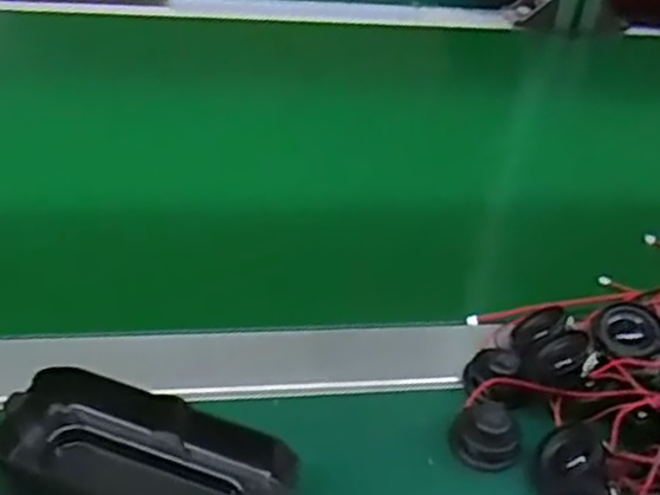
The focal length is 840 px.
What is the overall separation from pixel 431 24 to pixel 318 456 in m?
0.565

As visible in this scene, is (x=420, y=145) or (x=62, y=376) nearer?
(x=62, y=376)

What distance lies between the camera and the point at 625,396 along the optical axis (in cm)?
37.1

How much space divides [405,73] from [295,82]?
0.370 ft

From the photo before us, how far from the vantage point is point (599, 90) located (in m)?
0.857

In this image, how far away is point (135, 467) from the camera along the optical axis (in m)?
0.325

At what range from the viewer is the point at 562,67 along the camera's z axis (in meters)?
0.822

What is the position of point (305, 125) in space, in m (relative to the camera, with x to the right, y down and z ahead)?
(-0.026, -0.129, 0.889)

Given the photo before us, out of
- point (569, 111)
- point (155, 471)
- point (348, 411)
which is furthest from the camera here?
point (569, 111)

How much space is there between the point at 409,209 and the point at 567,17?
0.253 metres

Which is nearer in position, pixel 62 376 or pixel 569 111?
pixel 62 376

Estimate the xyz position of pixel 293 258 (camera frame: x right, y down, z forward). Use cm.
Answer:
(-4.1, 1.2, 94.6)

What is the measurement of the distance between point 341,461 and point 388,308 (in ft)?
2.046

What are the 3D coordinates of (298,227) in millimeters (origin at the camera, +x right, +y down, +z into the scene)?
(-35, -22, 937)

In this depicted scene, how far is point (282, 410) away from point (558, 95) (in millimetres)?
596

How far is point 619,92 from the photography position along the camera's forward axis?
2.874 ft

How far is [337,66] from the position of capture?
0.857 metres

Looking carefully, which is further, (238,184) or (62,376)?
(238,184)

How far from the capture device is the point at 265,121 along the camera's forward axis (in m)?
0.888

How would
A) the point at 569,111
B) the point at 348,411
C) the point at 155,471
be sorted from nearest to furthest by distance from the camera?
the point at 155,471 < the point at 348,411 < the point at 569,111

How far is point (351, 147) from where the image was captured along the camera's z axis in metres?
0.897

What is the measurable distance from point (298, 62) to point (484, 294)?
327mm

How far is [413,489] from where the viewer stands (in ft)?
1.120
